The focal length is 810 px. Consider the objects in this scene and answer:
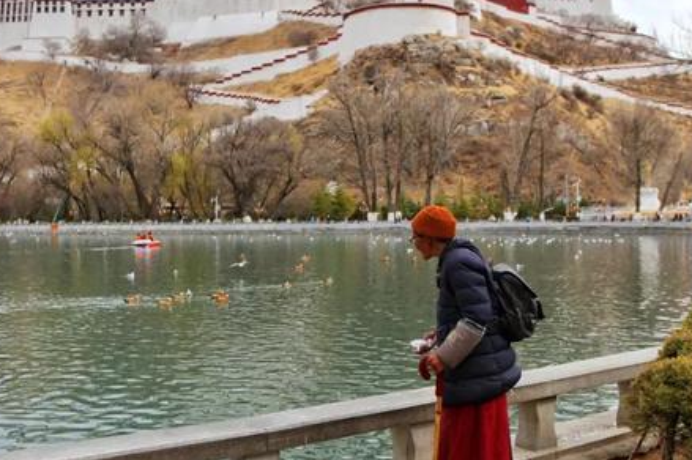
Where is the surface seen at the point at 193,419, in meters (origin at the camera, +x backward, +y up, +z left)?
(-10.86, -2.55, 2.05)

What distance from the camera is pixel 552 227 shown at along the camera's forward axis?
58.9 meters

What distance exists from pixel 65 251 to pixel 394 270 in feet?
71.7

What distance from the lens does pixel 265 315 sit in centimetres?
2023

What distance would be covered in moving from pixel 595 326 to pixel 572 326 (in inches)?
20.1

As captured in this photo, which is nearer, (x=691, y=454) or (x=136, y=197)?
(x=691, y=454)

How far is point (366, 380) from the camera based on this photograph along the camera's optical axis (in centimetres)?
1309

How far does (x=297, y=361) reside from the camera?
14667 millimetres

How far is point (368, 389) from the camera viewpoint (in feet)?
40.9

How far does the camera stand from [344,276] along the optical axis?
29.7m

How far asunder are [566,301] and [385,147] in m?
50.8

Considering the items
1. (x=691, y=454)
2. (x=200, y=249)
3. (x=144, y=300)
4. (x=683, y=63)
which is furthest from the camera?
(x=200, y=249)

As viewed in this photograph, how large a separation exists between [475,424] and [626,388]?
2611 mm

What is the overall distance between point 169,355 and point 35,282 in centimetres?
1508

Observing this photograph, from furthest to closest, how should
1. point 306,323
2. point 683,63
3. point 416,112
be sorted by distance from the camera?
point 416,112, point 306,323, point 683,63

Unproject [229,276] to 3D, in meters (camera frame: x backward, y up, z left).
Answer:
(-29.69, -1.71, 4.29)

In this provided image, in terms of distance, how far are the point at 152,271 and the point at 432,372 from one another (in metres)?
28.5

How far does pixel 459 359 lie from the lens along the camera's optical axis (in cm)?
432

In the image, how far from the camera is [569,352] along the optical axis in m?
15.3

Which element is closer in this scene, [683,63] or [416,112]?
[683,63]

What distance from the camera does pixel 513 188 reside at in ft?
261

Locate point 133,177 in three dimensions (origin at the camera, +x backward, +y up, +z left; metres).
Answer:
(-70.51, 4.63, 18.66)

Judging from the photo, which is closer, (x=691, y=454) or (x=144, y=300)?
(x=691, y=454)
